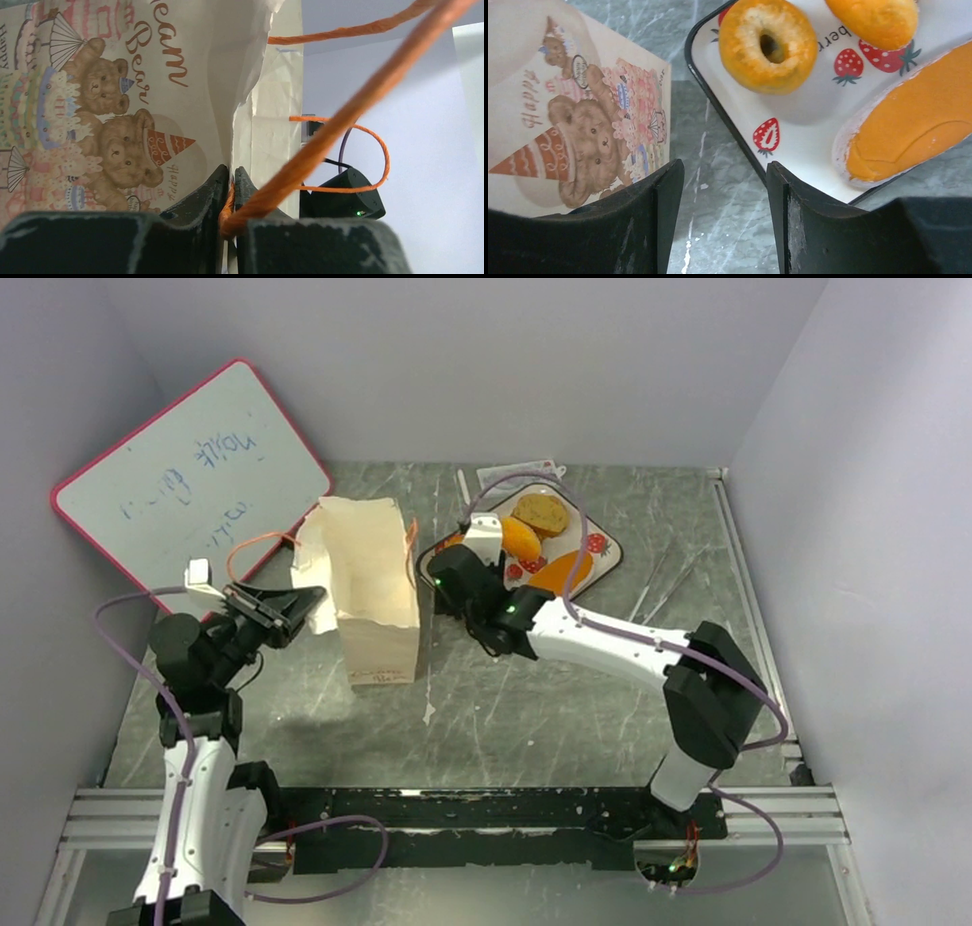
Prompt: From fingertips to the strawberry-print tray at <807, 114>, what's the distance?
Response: My estimate: 16.2 centimetres.

